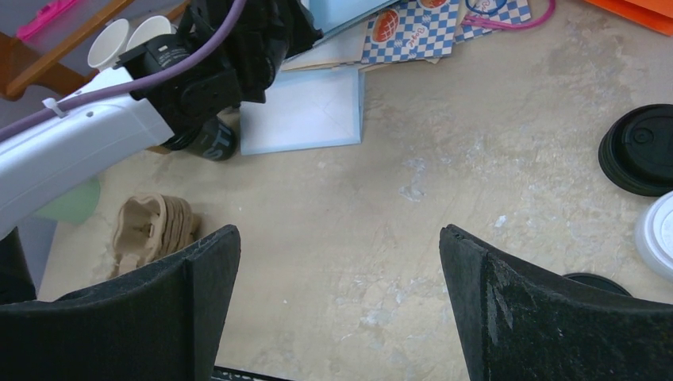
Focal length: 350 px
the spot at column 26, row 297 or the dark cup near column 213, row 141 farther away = the dark cup near column 213, row 141
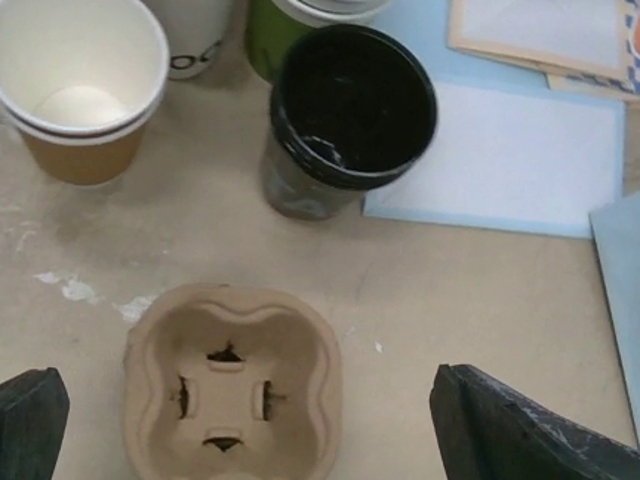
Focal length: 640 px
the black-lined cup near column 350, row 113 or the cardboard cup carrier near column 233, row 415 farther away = the black-lined cup
